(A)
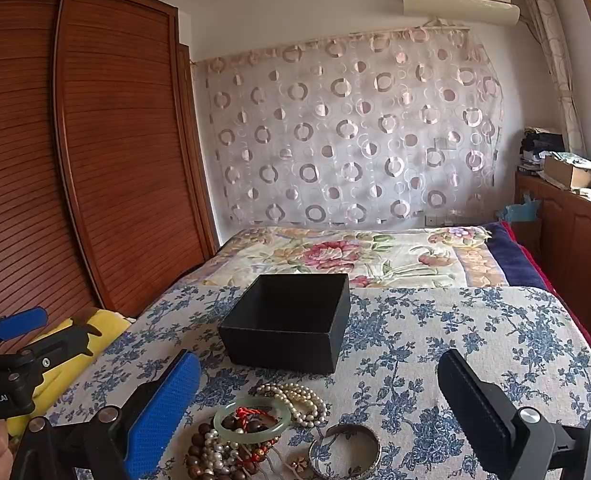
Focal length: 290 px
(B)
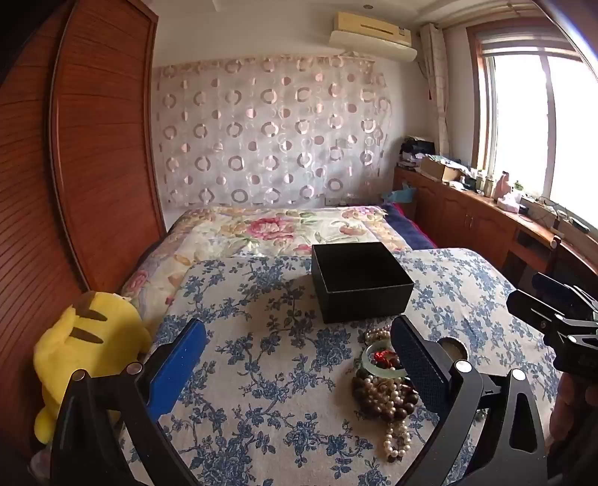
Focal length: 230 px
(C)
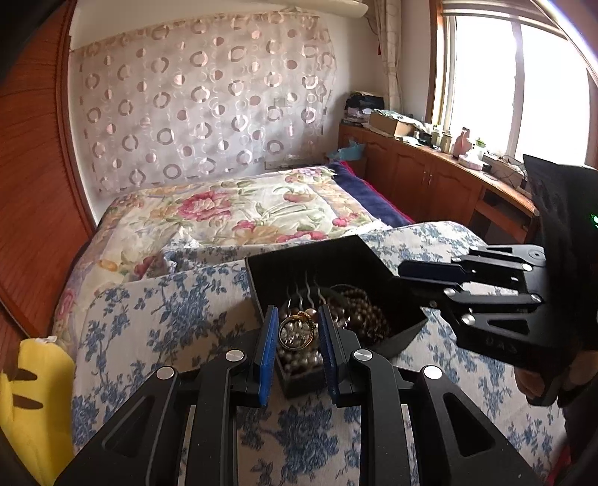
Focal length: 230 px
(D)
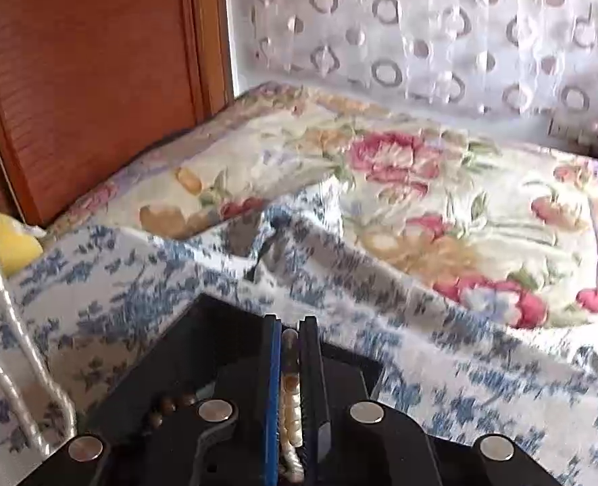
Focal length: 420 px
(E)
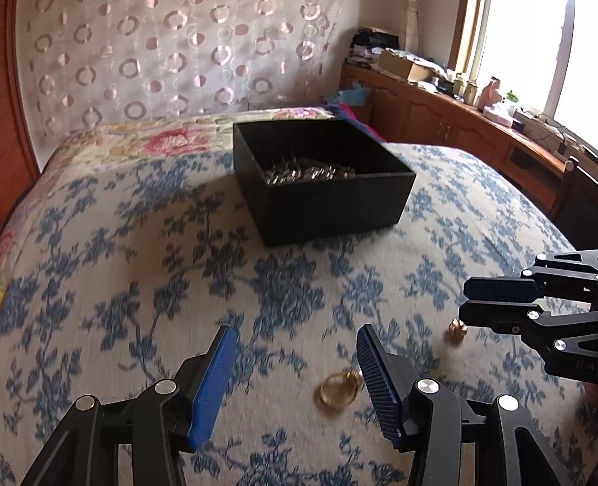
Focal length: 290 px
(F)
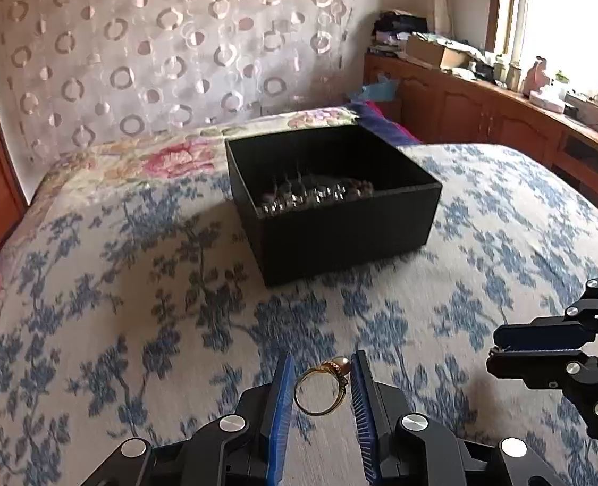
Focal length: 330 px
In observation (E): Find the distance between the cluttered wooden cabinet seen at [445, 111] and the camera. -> Approximately 1.32 metres
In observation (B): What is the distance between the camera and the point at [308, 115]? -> Approximately 1.84 metres
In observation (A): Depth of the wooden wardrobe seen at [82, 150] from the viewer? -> Approximately 0.79 metres
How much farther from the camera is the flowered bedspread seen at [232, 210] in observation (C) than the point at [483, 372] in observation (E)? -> 0.84 metres
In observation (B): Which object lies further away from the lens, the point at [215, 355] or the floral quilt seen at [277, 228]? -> The floral quilt seen at [277, 228]
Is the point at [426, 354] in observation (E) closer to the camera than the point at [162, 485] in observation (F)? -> Nope
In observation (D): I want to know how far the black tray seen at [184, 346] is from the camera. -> Approximately 0.26 metres
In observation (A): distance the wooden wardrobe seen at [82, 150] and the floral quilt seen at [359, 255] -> Approximately 1.19 metres
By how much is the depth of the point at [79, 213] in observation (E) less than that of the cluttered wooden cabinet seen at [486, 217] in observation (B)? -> 0.89 metres
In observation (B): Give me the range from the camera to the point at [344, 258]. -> Approximately 0.39 metres
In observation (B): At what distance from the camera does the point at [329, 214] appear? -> Approximately 1.45 metres
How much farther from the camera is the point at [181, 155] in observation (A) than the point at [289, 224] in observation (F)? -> 1.17 metres
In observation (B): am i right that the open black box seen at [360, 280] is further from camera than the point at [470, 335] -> Yep
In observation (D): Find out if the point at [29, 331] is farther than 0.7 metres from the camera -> Nope
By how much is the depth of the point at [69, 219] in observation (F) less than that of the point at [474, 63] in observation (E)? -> 1.17 metres
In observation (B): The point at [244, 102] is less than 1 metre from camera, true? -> Nope
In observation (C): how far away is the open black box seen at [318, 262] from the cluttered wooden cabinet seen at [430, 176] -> Approximately 1.43 metres
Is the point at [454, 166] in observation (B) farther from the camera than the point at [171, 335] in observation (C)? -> Yep
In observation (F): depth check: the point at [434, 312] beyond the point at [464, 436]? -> Yep
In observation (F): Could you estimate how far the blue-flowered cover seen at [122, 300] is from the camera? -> Approximately 0.20 metres
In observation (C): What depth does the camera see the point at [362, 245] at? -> Approximately 0.24 metres
